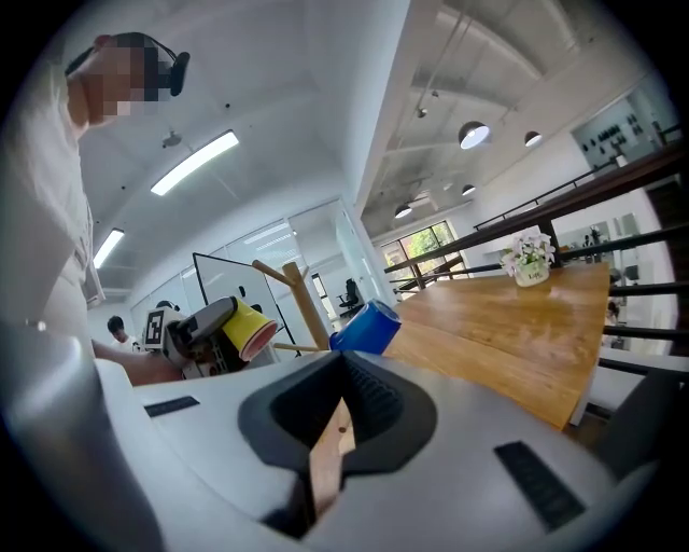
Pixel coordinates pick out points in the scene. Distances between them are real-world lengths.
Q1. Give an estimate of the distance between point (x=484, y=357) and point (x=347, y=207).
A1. I'd say 8.4 feet.

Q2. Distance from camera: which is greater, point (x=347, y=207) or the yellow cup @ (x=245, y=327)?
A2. Point (x=347, y=207) is the more distant one.

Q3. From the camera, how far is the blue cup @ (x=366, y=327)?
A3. 0.6 feet, roughly.

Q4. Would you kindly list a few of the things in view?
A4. Cups, wooden rack, table, flowers, lights, railing, person

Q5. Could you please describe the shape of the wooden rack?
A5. It is an upright post with peg-like branches sticking out.

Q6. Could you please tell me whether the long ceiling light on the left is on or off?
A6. The long ceiling light is on.

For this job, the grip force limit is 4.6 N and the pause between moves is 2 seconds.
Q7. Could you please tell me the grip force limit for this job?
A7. The grip force limit is 4.6 N.

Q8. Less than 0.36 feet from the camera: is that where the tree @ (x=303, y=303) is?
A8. no

